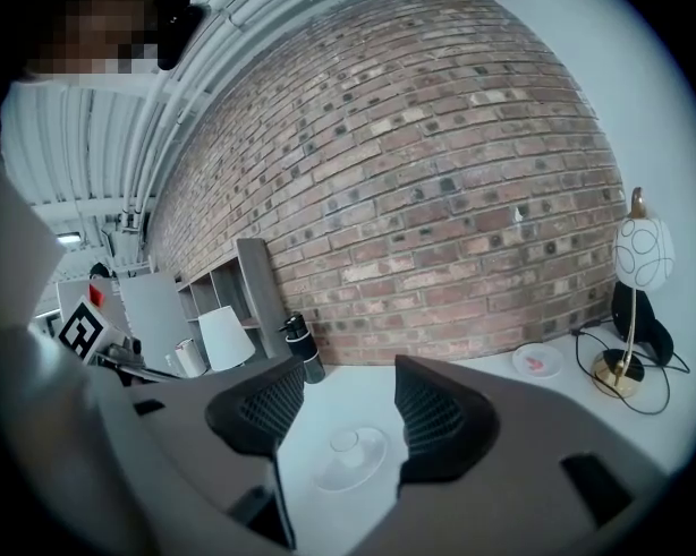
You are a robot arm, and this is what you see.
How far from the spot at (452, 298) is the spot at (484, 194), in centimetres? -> 29.7
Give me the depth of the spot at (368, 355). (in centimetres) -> 58.6
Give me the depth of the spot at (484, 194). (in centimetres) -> 35.1
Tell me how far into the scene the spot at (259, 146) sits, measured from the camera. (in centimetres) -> 58.8
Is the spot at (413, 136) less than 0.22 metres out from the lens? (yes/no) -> no
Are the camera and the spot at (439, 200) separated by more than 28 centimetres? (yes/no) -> yes
